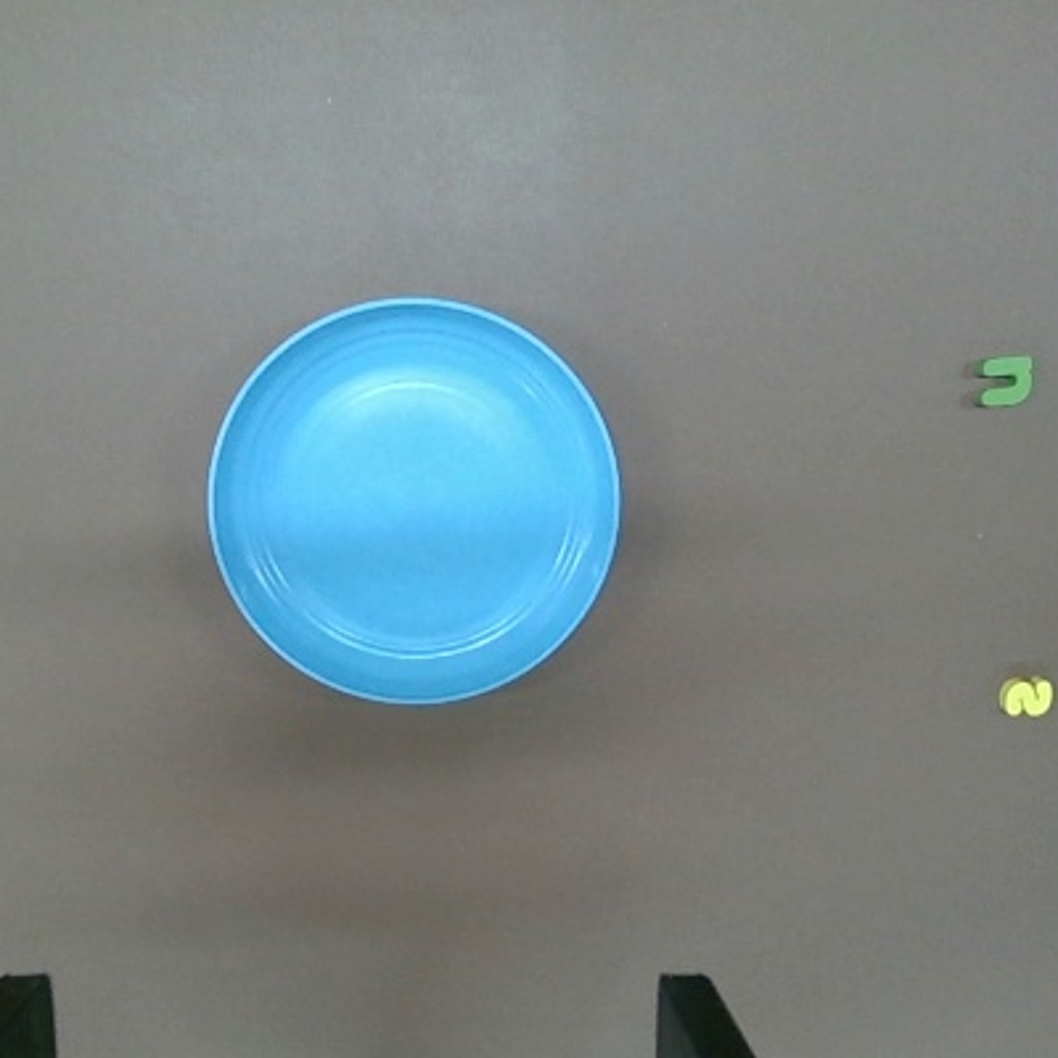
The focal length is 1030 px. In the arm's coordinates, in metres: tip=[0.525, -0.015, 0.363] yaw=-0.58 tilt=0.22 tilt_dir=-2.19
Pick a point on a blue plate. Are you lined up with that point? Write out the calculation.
Blue plate: at (411, 472)
Going straight down, the gripper lands at: (406, 515)
Gap right in the image ≈ 0.002 m
Gap up in the image ≈ 0.022 m
Image right, in the arm's axes = (cos(yaw), sin(yaw)) = (cos(-0.58), sin(-0.58)) = (0.836, -0.548)
Image up, in the arm's axes = (-sin(yaw), cos(yaw)) = (0.548, 0.836)
Move = gap right × image right + gap up × image up = 0.002 × (0.836, -0.548) + 0.022 × (0.548, 0.836) = (0.014, 0.017) m
Goal = tip + move = (0.525, -0.015) + (0.014, 0.017) = (0.539, 0.002) m
Distance to move = √(0.014² + 0.017²) = 0.022 m
Lined up (within 0.02 m)? 0.022 ≥ 0.02, so no
